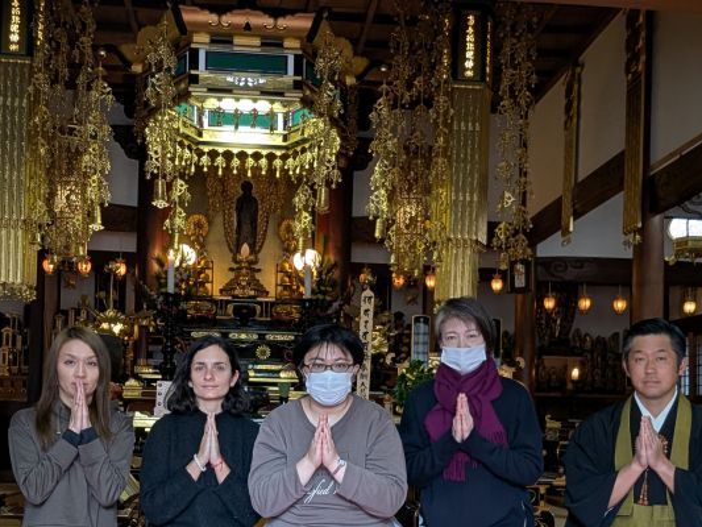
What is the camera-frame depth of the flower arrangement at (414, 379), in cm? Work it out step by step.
Edge pixels: (394, 400), (435, 364)
True span across the line of sight ~ 29.9 cm
Span in pixels = sqrt((435 - 394)**2 + (400 - 364)**2) = 55 px
Focal length ~ 910 px
Depth = focal length * true span / span in pixels = 910 * 29.9 / 55 = 494.7 cm
